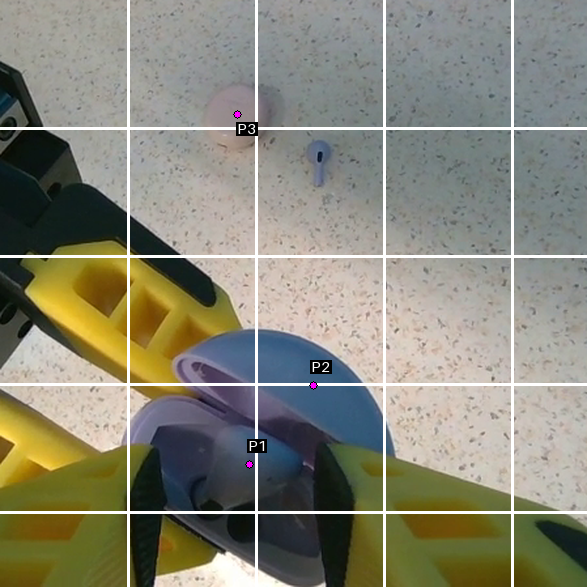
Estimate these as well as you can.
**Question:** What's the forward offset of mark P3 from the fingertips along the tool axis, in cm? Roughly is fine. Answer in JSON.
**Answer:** {"answer_cm": 32}

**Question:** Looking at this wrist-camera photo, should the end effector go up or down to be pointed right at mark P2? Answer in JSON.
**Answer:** {"answer": "up"}

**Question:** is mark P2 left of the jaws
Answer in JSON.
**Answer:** {"answer": false}

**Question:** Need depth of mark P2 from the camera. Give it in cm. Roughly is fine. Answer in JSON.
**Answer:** {"answer_cm": 9}

